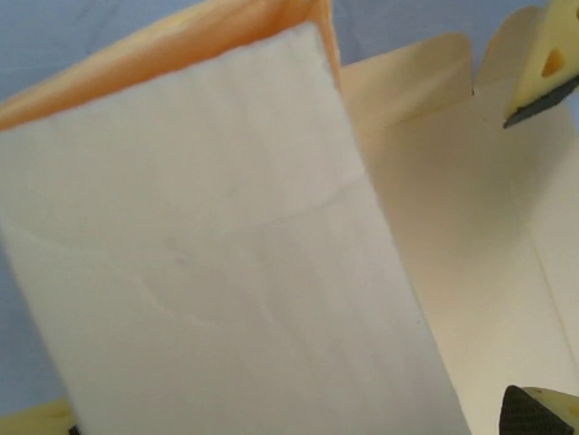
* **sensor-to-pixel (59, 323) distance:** 6 centimetres
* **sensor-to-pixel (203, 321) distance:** 6 centimetres
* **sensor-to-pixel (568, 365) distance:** 19 centimetres
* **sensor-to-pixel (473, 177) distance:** 19 centimetres
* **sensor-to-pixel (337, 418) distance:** 6 centimetres
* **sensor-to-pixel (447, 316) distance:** 18 centimetres
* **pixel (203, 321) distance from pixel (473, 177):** 15 centimetres
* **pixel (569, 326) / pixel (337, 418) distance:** 17 centimetres
